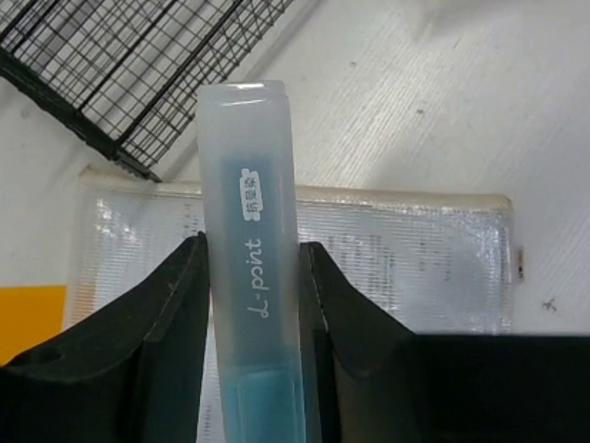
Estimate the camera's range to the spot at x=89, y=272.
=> 41.9 centimetres
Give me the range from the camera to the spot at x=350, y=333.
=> 8.5 centimetres
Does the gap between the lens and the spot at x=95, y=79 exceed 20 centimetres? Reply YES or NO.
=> YES
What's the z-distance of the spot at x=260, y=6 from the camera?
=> 44.0 centimetres
